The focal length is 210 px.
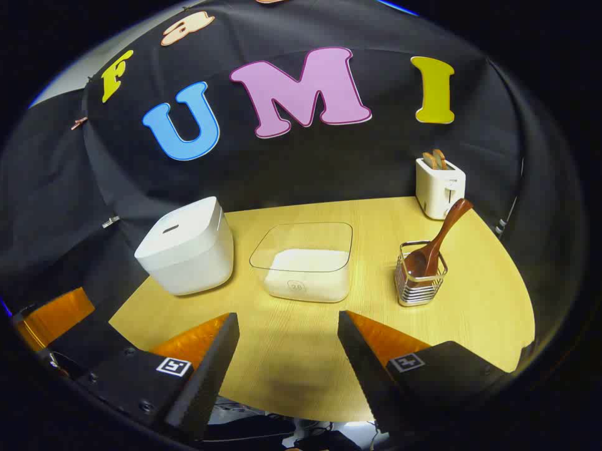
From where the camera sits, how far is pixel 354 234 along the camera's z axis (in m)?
0.577

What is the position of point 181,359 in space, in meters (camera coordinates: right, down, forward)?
(-0.058, 0.078, 0.067)

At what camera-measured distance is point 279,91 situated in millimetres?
454

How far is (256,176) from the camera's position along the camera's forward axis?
71.0 centimetres

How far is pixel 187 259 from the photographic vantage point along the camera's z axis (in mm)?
379

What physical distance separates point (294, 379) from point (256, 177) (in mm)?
692

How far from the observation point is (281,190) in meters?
0.760

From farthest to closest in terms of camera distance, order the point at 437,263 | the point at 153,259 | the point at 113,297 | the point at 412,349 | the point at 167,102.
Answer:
the point at 113,297, the point at 167,102, the point at 153,259, the point at 437,263, the point at 412,349

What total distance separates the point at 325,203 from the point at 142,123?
811 mm

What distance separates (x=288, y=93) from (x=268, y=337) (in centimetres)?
67.9

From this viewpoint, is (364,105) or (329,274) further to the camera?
(364,105)

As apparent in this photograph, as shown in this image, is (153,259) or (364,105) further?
(364,105)

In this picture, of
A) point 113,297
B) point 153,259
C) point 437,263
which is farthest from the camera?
point 113,297

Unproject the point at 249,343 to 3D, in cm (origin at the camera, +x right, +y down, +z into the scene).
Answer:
(-9.0, 25.3, 31.4)

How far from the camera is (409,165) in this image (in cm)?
62.6

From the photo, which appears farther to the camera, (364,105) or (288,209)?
(288,209)

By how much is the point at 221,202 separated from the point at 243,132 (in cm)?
36.7

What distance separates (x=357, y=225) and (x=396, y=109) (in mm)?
443

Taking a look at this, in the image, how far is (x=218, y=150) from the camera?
0.615 meters

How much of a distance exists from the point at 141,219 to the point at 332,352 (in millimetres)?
921

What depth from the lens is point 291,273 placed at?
1.158 ft

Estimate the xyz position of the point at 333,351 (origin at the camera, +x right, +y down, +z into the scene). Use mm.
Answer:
(61, 234, 273)

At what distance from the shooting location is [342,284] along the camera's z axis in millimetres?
353
